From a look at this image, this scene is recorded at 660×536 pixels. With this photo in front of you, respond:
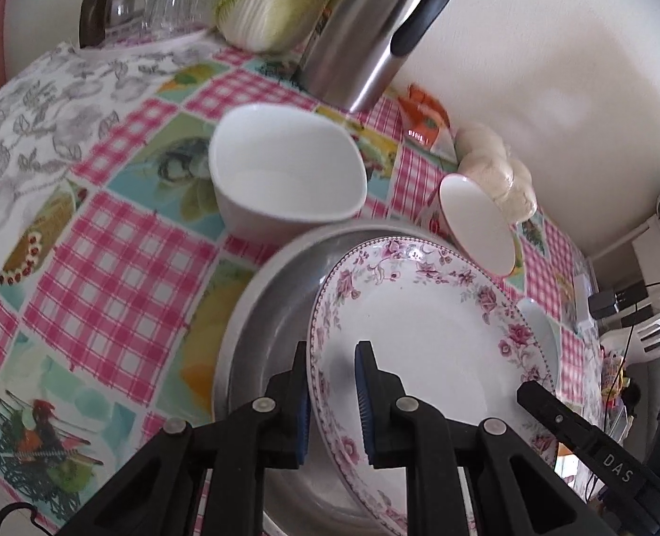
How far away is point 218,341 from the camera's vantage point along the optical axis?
0.580 ft

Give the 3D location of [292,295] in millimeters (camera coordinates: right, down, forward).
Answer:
(-20, 14, 152)

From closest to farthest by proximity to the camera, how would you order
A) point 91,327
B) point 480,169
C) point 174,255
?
point 91,327 < point 174,255 < point 480,169

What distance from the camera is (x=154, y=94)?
0.234m

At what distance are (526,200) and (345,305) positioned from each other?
0.364 m

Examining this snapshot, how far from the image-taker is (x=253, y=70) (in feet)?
1.028

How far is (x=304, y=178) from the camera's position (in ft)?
0.831

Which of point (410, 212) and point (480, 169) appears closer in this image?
point (410, 212)

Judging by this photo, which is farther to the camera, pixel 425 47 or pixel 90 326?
pixel 425 47

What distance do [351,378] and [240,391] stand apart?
0.053 meters

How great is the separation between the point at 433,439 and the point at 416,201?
29.2cm

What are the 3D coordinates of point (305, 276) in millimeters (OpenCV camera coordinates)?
(-14, 4, 158)

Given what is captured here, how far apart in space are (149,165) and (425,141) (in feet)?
1.079

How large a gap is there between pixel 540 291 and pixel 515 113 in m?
0.347

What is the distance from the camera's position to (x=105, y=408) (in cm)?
12.5

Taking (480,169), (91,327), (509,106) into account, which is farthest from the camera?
(509,106)

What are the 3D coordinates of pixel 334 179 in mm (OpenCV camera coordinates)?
(3, -71, 225)

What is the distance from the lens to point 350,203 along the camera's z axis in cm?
19.1

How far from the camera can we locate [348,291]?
147mm

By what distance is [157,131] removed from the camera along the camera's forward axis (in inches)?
8.63

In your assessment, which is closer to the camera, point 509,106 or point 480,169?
point 480,169

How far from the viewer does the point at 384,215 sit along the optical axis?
0.286 metres

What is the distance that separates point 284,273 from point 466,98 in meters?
0.520
